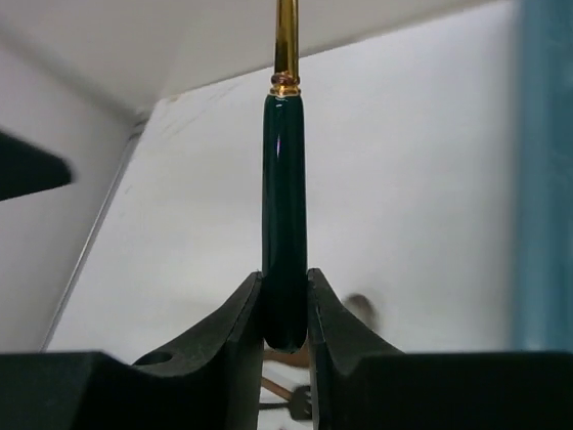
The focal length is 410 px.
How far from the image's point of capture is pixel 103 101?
80.4cm

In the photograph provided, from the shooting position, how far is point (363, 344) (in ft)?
0.257

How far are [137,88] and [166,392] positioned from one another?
0.813 meters

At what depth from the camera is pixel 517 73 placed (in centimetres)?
34.7

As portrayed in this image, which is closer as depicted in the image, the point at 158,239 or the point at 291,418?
the point at 291,418

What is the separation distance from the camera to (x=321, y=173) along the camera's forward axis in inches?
17.07

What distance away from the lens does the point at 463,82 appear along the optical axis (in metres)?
0.377

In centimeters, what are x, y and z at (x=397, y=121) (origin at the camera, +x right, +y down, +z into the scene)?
(11.2, -9.4, 40.4)

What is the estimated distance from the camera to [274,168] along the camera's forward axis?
0.126 m

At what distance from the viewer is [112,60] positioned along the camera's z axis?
0.707 metres

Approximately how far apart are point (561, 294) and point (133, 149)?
73.2 cm

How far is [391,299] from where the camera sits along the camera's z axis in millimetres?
326

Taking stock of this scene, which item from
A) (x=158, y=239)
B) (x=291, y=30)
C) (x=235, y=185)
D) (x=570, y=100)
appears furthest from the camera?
(x=158, y=239)

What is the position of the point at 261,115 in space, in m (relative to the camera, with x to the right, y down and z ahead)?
(-0.033, -0.133, 0.548)

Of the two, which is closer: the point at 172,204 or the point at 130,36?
the point at 172,204

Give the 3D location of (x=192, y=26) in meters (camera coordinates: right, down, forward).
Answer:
(-0.129, -0.260, 0.567)

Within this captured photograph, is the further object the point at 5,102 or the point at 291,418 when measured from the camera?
the point at 5,102

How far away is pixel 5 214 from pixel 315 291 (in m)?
0.754

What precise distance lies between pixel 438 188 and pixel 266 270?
0.261 metres

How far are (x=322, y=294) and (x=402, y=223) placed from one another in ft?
0.837

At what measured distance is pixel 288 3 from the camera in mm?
132

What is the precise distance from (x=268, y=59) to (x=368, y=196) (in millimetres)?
304

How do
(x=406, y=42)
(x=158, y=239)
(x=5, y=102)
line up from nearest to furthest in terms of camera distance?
(x=406, y=42) < (x=158, y=239) < (x=5, y=102)
